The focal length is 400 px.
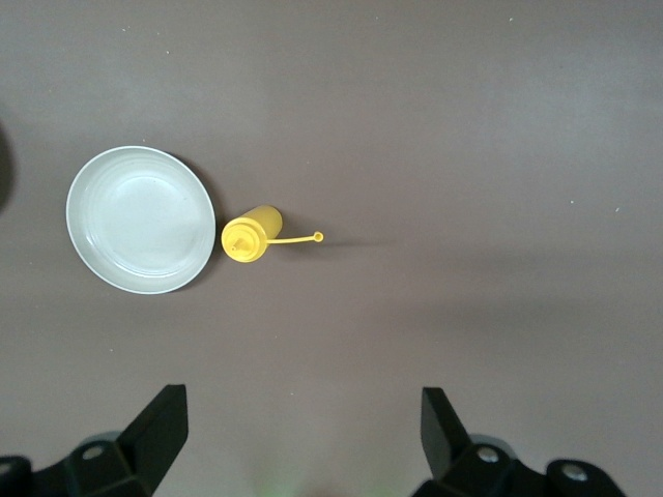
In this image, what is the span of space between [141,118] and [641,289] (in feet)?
2.40

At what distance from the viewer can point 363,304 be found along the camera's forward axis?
57.5 cm

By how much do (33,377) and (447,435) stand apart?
0.71m

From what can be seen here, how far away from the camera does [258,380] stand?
0.60 metres

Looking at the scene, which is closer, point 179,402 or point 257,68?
point 179,402

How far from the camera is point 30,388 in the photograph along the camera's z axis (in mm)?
610

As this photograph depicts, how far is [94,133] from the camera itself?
1.725ft

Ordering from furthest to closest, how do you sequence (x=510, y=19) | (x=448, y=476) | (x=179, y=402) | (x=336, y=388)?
(x=336, y=388), (x=510, y=19), (x=179, y=402), (x=448, y=476)

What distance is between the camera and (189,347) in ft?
1.95

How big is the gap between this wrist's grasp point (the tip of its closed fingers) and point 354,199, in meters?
0.40

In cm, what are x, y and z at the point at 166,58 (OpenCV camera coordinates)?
(-21.3, -24.4, 50.5)

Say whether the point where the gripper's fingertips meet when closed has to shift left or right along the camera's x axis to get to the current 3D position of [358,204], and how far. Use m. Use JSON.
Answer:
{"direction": "right", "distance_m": 0.045}

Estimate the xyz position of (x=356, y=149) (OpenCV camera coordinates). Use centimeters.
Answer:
(3.0, -13.3, 52.9)

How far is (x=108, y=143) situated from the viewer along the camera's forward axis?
529 mm

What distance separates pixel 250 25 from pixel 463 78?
10.91 inches

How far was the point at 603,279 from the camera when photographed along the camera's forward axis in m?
0.57

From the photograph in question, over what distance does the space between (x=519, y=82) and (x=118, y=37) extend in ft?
1.68

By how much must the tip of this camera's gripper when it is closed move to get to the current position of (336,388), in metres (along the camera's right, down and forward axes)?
(0.014, 0.151, 0.443)

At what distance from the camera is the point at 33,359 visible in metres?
0.60

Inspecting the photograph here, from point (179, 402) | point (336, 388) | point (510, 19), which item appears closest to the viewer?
point (179, 402)

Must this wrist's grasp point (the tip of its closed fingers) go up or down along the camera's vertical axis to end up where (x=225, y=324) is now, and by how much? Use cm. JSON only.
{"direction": "down", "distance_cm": 4.9}

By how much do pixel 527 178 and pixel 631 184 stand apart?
0.468ft

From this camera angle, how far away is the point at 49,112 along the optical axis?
1.708 ft

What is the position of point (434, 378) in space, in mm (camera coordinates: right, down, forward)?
(151, 193, 601)

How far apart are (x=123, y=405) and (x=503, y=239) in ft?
2.03

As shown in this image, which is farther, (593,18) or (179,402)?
(593,18)
